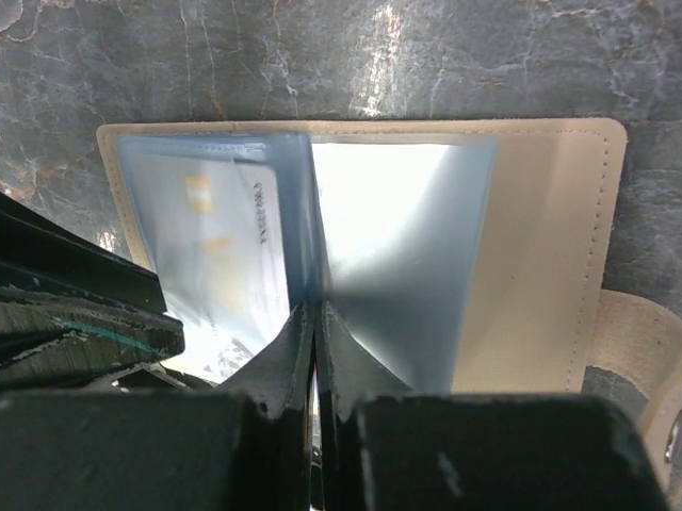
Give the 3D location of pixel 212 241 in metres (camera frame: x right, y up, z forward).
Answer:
(-0.044, 0.005, 0.156)

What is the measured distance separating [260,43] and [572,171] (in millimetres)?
89

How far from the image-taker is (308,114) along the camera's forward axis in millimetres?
131

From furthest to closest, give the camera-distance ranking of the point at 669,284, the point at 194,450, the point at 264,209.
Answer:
the point at 264,209 → the point at 669,284 → the point at 194,450

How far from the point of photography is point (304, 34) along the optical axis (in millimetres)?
123

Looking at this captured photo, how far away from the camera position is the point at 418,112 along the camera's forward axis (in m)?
0.12

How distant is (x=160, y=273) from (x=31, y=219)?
0.05 m

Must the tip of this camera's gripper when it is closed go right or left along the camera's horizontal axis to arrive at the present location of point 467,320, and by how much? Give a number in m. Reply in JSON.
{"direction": "right", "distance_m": 0.044}

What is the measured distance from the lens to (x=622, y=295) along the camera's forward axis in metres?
0.11

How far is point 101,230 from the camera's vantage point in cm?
18.8

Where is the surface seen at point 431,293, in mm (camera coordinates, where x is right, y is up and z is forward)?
(26, -11, 133)

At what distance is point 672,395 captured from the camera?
11.7 cm

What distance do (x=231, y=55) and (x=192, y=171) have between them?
39 millimetres

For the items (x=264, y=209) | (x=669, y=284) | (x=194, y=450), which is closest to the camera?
(x=194, y=450)

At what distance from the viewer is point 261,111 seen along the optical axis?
13.7 cm

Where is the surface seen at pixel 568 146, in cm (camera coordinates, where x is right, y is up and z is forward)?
(5.2, 2.5, 10.7)

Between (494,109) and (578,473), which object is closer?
(578,473)

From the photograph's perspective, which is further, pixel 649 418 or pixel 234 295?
pixel 234 295

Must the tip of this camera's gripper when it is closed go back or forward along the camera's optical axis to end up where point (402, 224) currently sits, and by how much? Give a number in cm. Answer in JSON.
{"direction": "back", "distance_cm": 1.9}

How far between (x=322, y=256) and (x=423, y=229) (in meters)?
0.03

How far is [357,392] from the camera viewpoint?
7.8 centimetres

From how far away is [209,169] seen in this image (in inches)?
5.77

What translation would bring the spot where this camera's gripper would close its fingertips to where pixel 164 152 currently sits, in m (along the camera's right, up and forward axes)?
(-0.052, 0.053, 0.004)

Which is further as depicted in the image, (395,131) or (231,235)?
(231,235)

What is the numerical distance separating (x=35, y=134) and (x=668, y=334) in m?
0.23

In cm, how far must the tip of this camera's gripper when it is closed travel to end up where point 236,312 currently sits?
3.2

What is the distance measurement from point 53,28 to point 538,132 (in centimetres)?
16.6
